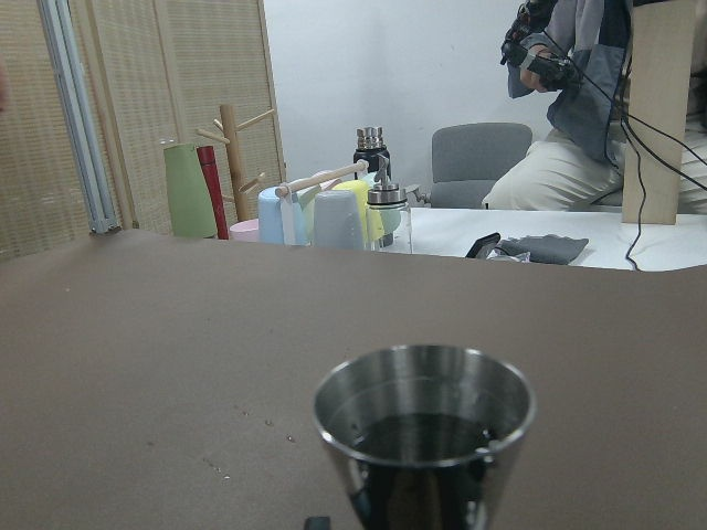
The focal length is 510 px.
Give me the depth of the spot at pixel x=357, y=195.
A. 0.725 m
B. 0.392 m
A. 0.725 m
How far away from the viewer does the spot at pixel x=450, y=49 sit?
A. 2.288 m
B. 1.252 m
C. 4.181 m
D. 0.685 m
A. 2.288 m
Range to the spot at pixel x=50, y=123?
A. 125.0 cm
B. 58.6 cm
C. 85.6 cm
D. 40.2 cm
A. 125.0 cm
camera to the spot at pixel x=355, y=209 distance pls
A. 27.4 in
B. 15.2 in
A. 27.4 in
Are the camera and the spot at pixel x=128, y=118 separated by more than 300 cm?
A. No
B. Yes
A. No
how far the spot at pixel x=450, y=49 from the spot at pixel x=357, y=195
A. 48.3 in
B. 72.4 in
B. 72.4 in
